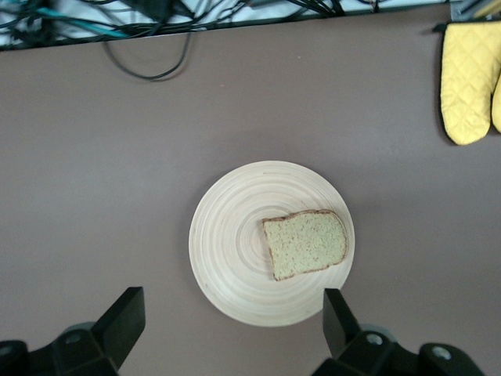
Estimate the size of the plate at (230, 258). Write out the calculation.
Actual size ≈ 30.7 cm
Edges: (271, 160), (271, 326)
Size in pixels = 326 - 160 = 166 px
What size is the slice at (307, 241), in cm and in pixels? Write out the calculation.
Actual size ≈ 14.0 cm
Edges: (269, 250), (345, 234)
Size in pixels = √((345 - 269)² + (250 - 234)²) = 78 px
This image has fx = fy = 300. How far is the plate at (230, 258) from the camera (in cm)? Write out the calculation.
Depth = focal length × actual size / size in pixels = 300 × 30.7 / 166 = 55.5 cm
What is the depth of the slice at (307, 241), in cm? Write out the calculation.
Depth = focal length × actual size / size in pixels = 300 × 14.0 / 78 = 53.8 cm
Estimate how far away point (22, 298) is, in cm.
56.4
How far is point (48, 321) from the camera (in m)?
0.570
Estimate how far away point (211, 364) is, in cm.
59.7
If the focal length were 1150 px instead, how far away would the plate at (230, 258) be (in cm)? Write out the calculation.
Depth = focal length × actual size / size in pixels = 1150 × 30.7 / 166 = 212.7 cm
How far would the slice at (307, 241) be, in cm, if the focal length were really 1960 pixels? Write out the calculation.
Depth = focal length × actual size / size in pixels = 1960 × 14.0 / 78 = 351.8 cm
